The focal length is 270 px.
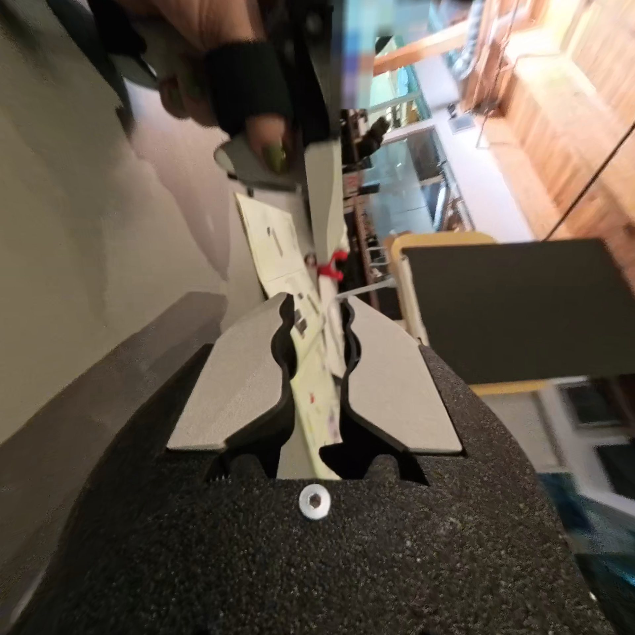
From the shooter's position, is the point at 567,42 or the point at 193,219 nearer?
the point at 193,219

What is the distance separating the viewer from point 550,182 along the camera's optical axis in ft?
12.551

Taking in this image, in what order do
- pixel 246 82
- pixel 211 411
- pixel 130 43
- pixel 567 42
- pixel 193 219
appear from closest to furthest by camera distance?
pixel 211 411, pixel 246 82, pixel 130 43, pixel 193 219, pixel 567 42

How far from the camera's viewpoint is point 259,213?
287 mm

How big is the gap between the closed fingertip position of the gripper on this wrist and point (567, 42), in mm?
5305

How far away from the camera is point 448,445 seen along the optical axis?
6.3 centimetres

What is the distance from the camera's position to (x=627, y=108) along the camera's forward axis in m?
2.622

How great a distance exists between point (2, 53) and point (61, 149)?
0.029 m

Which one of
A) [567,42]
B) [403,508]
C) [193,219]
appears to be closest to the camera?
[403,508]

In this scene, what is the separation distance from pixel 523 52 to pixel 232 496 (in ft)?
18.347

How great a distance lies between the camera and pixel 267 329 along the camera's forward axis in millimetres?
101

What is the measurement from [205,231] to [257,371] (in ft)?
0.471

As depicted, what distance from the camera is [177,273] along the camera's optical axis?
0.503 ft

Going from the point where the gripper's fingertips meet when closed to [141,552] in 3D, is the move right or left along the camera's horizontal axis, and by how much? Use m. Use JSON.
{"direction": "left", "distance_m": 0.029}

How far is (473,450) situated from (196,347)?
0.475 ft

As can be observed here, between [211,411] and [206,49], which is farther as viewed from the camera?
[206,49]

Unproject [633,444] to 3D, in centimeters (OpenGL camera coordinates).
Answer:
(331.5, -132.9, -279.2)

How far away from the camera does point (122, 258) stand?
12.1 centimetres

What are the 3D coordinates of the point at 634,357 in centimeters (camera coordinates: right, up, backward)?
(56.3, -7.1, -47.4)

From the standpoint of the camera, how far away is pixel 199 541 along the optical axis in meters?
0.044

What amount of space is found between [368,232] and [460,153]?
83.07 inches

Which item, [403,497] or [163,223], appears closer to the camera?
[403,497]

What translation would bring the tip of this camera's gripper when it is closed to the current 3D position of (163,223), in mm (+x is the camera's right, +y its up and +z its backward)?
(-87, 43, -6)

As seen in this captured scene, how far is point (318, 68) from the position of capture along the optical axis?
97 mm

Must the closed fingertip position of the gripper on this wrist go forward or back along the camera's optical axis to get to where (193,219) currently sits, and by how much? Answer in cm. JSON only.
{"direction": "forward", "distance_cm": 3.4}

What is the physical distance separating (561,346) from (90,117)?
66.5 cm

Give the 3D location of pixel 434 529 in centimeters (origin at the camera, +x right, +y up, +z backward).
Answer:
(2.0, -3.7, -4.6)
